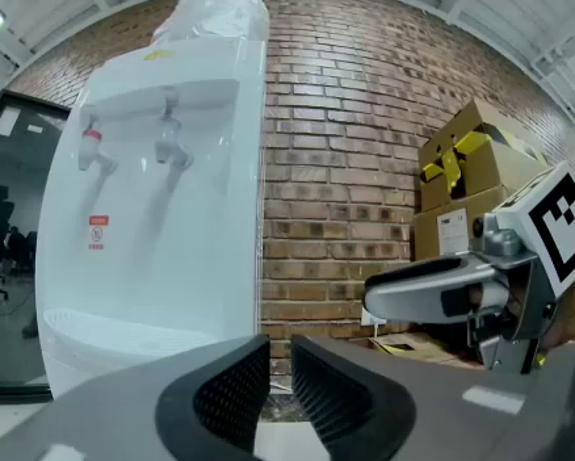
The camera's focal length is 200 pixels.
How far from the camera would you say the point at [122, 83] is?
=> Roughly 182 mm from the viewpoint.
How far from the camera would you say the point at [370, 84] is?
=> Roughly 702 mm from the viewpoint.
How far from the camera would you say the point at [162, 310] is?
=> Roughly 180 mm from the viewpoint.
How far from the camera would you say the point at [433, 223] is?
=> Roughly 505 mm from the viewpoint.
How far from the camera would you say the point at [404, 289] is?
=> Roughly 129 mm from the viewpoint.
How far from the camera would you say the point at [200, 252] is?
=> Roughly 194 mm from the viewpoint.
